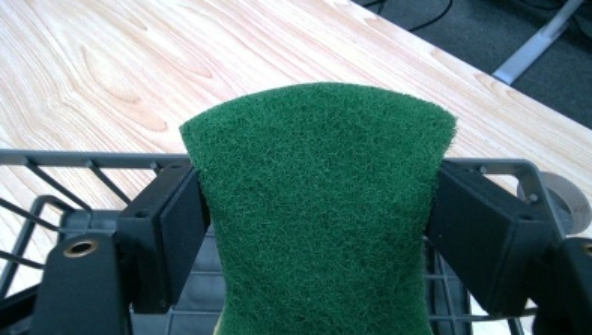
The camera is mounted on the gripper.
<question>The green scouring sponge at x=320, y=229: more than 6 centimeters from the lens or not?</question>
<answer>Yes.</answer>
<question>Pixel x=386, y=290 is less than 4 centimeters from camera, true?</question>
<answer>No.</answer>
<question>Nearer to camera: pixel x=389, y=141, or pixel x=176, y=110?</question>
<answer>I'd say pixel x=389, y=141.</answer>
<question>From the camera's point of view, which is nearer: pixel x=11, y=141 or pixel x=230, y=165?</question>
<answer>Pixel x=230, y=165 is nearer.</answer>
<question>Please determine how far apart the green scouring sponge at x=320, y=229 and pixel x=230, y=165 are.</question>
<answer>Roughly 2.9 centimeters.</answer>
